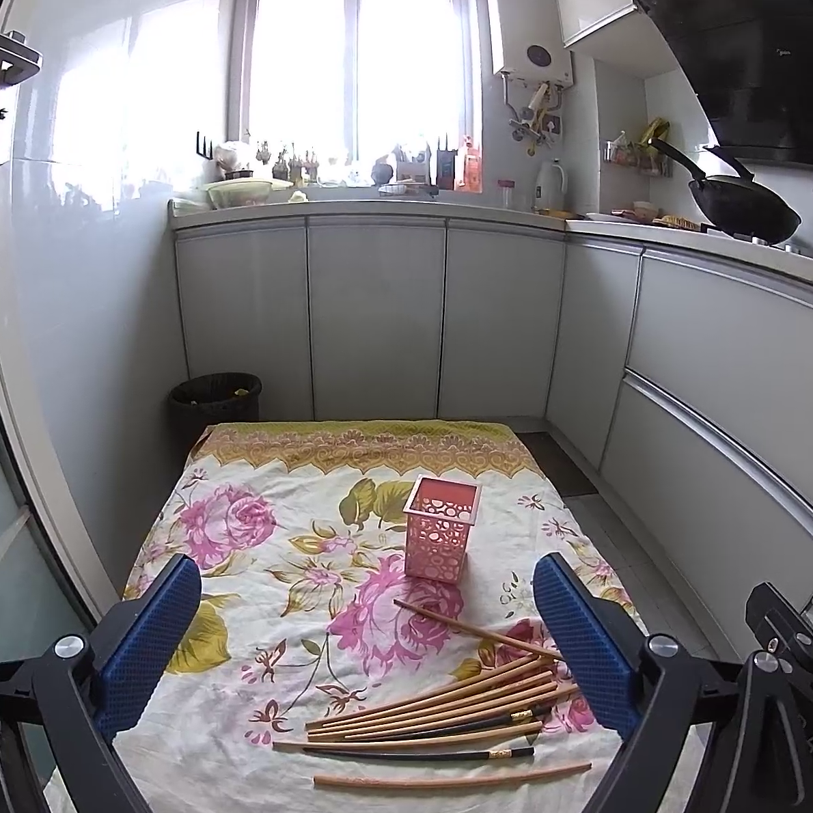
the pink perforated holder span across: 6.9 cm
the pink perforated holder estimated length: 11.8 cm
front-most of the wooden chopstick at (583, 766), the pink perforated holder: The wooden chopstick
